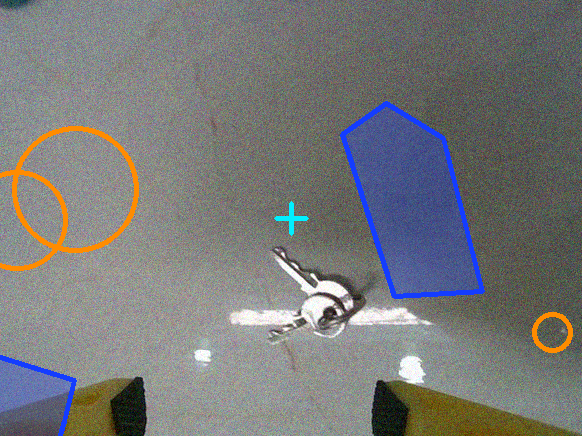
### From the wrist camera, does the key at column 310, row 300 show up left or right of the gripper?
Right

